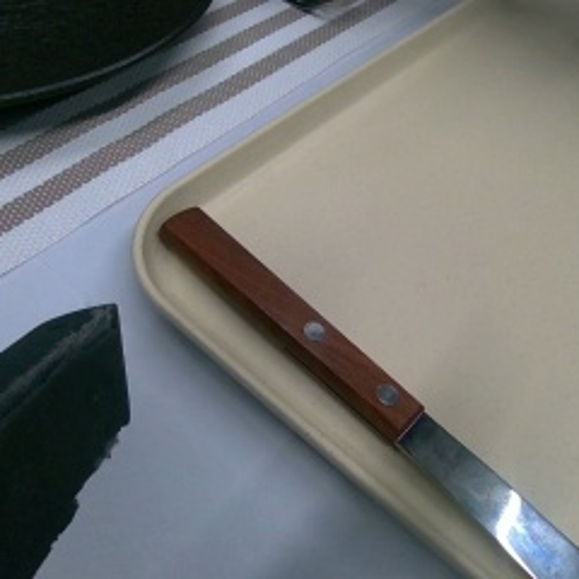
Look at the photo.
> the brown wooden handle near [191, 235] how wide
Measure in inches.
0.5 inches.
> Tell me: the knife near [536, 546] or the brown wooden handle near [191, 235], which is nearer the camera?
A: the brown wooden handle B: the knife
B: the knife
